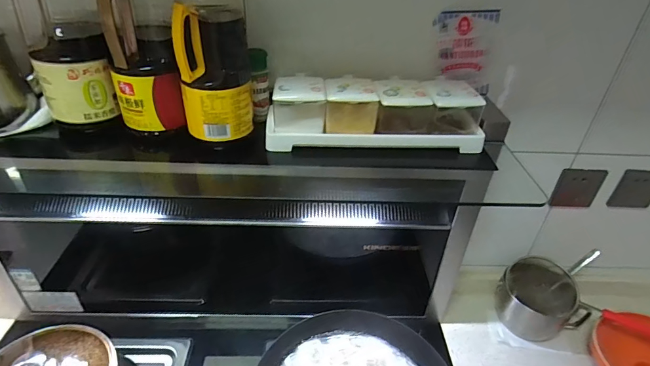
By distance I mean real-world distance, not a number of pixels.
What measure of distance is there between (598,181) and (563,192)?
0.063 metres

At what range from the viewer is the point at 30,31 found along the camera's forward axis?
0.490 meters

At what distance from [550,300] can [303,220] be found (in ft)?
1.777

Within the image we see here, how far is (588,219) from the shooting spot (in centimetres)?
79.3

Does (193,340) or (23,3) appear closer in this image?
(23,3)

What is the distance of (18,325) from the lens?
2.669 feet

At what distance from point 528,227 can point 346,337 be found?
0.460 meters

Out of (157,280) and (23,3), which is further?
(157,280)

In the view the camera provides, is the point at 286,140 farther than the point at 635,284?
No

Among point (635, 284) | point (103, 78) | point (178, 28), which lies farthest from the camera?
point (635, 284)

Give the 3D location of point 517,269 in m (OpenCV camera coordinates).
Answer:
(0.413, 0.186, 0.833)

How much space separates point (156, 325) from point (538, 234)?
2.761 ft

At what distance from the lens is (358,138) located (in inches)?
21.68

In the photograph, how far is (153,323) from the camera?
2.742 ft

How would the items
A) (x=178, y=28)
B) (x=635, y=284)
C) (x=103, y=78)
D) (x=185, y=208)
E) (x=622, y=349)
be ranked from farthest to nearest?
(x=635, y=284) > (x=622, y=349) > (x=185, y=208) > (x=103, y=78) > (x=178, y=28)

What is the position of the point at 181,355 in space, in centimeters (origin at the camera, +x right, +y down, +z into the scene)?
(-28.2, 33.7, 76.2)

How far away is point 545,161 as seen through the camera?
2.538 feet

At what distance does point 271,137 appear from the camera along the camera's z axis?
539 mm

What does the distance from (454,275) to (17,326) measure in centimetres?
91.0

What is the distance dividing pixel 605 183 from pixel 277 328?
2.420ft

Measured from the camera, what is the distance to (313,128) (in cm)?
54.1

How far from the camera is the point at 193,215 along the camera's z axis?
685 mm

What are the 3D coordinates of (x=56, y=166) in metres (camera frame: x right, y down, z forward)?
(-0.413, -0.025, 0.598)
